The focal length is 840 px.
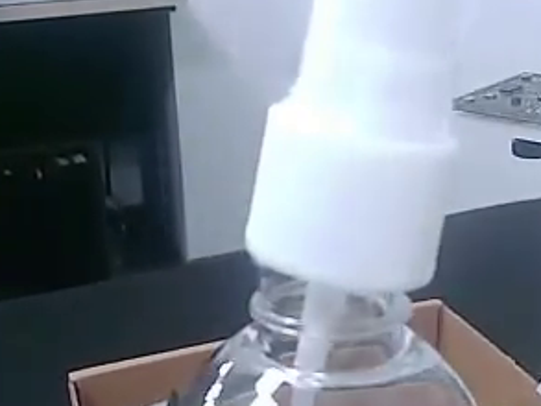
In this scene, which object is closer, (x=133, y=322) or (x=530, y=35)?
(x=133, y=322)

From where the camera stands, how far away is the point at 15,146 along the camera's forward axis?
63.00 inches

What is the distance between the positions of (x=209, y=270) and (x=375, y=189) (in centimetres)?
44.3

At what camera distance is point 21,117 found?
1585mm

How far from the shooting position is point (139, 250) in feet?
5.762

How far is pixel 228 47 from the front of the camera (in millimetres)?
1659

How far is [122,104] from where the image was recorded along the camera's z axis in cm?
163.5

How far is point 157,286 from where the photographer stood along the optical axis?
0.511 m

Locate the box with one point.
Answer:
[104,397]

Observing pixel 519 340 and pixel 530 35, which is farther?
pixel 530 35

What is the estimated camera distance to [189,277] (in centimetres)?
52.1

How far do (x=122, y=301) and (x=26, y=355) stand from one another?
0.071m

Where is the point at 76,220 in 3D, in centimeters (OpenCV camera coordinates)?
(-38.4, 3.5, 166.8)

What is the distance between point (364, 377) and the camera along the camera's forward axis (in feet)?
0.325

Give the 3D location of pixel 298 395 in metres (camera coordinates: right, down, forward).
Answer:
(0.003, 0.023, 0.099)

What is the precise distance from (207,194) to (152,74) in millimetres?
280

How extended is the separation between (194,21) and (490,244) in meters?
1.193
